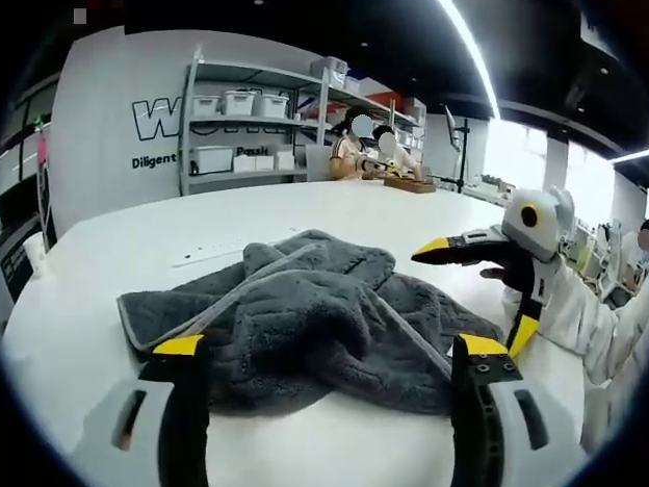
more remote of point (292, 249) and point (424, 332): point (292, 249)
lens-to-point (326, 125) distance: 93.6 inches
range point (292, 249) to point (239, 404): 9.6 inches
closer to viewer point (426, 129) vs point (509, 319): point (509, 319)
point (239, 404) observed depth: 4.6 inches
